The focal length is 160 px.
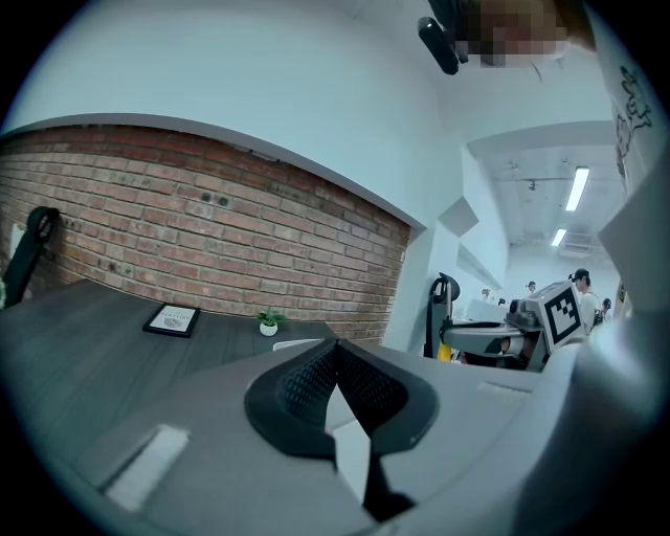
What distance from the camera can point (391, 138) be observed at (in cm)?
66.3

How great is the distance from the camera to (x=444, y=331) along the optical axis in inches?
7.28

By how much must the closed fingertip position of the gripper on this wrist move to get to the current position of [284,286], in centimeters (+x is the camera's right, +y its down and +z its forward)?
(-23.5, 4.5, 55.3)

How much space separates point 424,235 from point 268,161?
0.940 meters

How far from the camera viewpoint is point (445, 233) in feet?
3.029

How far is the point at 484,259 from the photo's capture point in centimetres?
167.1

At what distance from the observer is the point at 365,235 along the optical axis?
33.01 inches

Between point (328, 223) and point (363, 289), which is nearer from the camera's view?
point (328, 223)

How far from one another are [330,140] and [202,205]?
54.8cm

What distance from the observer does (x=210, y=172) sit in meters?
0.459

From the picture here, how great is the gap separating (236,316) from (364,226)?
0.747 meters

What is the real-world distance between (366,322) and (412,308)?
296 millimetres

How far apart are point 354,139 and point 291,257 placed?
578 millimetres

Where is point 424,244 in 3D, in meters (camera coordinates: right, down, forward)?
(0.547, -0.120, 0.908)

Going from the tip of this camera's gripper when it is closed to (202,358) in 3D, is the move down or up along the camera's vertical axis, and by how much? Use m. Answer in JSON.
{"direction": "down", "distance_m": 0.189}

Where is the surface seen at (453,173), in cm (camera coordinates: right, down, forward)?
(71.4, -55.2, 75.5)

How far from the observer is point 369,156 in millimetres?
620

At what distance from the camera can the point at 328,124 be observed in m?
0.510

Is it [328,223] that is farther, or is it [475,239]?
[475,239]

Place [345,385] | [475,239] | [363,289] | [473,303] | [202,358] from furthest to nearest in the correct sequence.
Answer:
[473,303], [475,239], [363,289], [202,358], [345,385]

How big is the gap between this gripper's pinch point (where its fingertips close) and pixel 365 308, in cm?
83.8

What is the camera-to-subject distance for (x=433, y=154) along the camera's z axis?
0.850m

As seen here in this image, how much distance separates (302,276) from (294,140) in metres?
0.546

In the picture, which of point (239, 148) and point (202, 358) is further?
point (239, 148)

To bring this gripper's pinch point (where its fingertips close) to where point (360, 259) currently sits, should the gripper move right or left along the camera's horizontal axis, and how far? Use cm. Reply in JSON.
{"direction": "right", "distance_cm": 12.1}

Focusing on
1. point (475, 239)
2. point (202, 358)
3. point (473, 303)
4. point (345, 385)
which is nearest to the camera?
point (345, 385)

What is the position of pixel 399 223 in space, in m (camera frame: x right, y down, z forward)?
(0.400, -0.257, 0.954)
